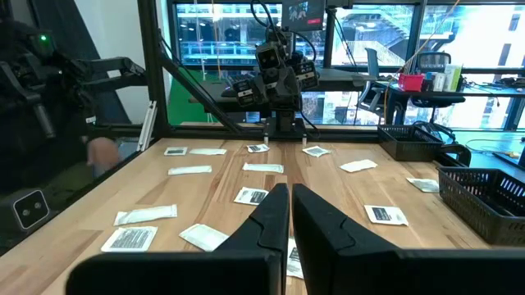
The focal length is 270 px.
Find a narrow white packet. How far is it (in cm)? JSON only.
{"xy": [141, 215], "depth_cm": 40.6}
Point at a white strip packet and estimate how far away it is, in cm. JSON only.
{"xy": [198, 169], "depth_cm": 56.7}
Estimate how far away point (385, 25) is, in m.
2.293
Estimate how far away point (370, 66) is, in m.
2.080
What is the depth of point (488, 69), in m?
2.373
